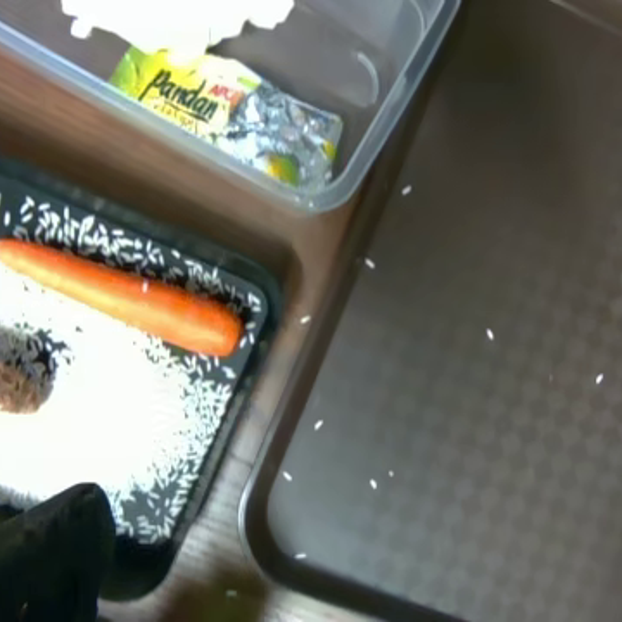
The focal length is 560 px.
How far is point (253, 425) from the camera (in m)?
0.33
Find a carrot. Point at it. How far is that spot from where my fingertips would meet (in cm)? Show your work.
Where the fingertips would meet: pixel (373, 510), depth ≈ 9.5 cm
Carrot: pixel (161, 310), depth ≈ 29.8 cm
Ahead = object depth - fingertip depth = 29.8 - 9.5 = 20.3 cm
Right of the fingertips ≈ -11.4 cm
Down from the fingertips ≈ -3.5 cm
Distance = √(ahead² + right² + down²) = √(20.3² + (-11.4)² + (-3.5)²) = 23.5 cm
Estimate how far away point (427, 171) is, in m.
0.34
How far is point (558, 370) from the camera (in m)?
0.35
